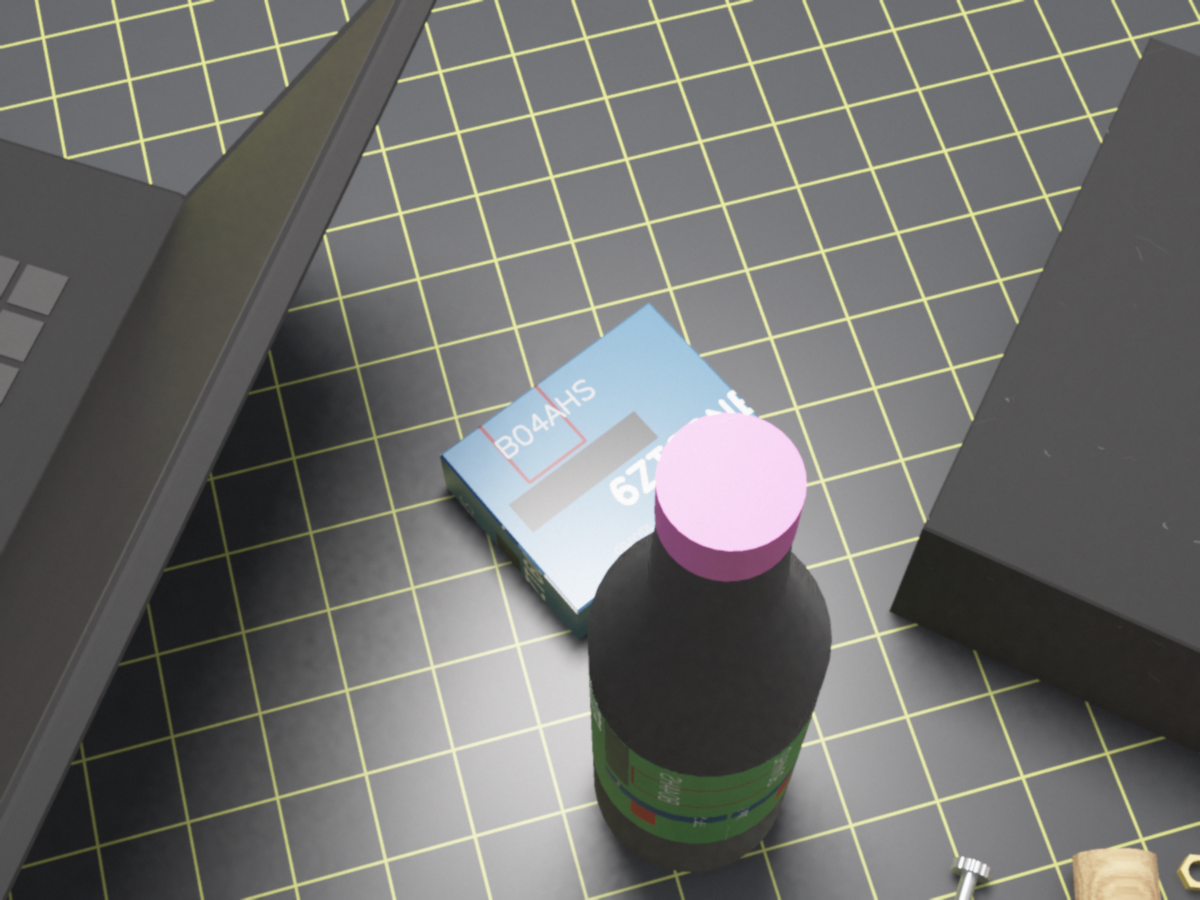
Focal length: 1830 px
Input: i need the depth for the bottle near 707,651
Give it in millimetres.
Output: 408
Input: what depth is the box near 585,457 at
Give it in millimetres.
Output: 591
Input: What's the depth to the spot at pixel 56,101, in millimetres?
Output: 682
